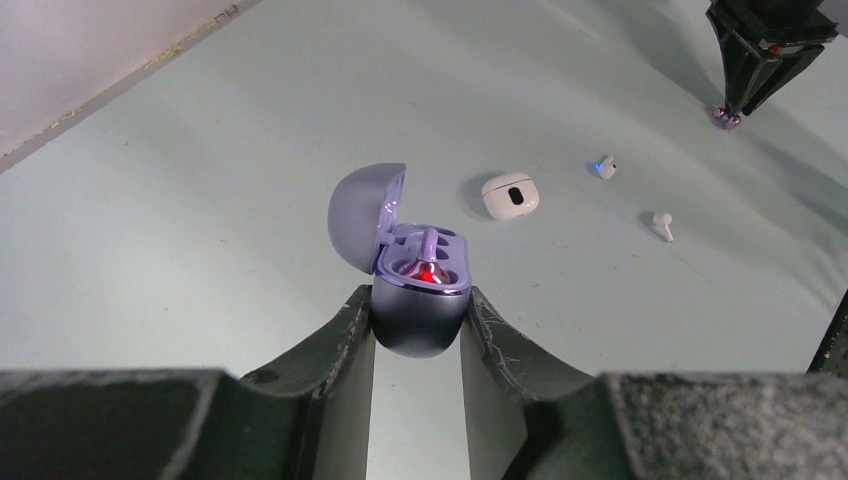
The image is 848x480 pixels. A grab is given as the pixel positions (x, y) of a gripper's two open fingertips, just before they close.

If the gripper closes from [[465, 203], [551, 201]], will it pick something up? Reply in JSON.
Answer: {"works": true}

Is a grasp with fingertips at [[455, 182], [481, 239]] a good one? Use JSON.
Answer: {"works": false, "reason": "misses"}

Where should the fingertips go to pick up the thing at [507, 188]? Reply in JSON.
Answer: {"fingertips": [[473, 207], [542, 193]]}

